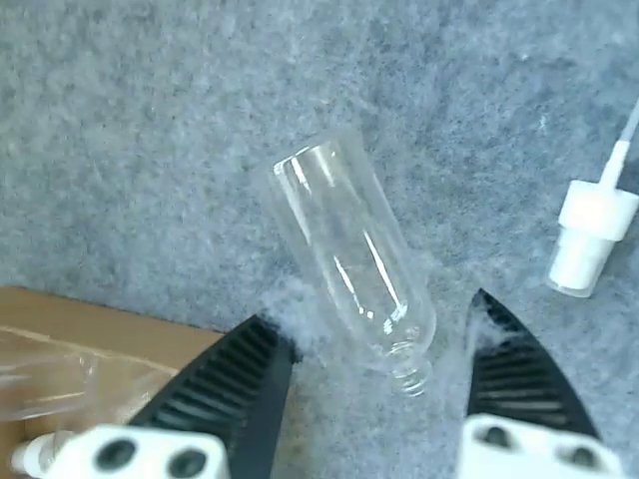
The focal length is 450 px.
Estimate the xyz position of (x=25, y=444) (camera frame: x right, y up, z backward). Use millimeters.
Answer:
(-169, -118, -259)

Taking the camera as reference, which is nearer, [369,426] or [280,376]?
[280,376]

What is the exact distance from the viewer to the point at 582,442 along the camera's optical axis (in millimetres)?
73

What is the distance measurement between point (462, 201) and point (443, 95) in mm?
42

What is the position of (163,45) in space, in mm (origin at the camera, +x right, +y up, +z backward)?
(-62, 77, -179)

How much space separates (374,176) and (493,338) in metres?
0.096

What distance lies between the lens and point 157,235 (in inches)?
8.14

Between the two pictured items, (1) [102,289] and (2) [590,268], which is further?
(1) [102,289]

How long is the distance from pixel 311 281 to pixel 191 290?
5.8cm

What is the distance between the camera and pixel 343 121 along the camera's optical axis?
0.584 ft

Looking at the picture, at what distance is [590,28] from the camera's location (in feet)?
0.510

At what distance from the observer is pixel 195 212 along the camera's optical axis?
0.657ft

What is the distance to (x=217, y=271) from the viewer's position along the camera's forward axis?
0.209 meters

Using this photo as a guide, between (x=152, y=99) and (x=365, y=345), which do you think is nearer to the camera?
(x=152, y=99)

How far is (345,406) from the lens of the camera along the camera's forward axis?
0.222 meters

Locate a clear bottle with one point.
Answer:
(352, 261)

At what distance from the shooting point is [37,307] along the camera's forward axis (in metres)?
0.214

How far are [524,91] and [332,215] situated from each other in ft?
0.282
